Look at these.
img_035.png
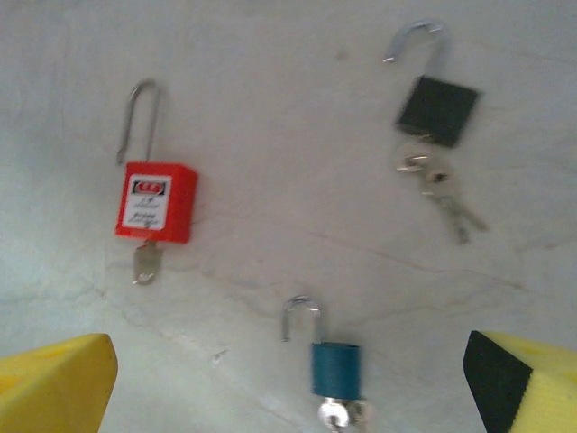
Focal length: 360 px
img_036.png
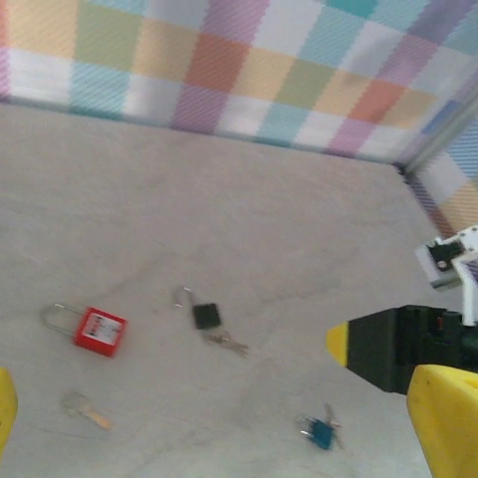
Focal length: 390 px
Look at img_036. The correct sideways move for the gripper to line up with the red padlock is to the left.
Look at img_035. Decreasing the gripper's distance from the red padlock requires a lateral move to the left.
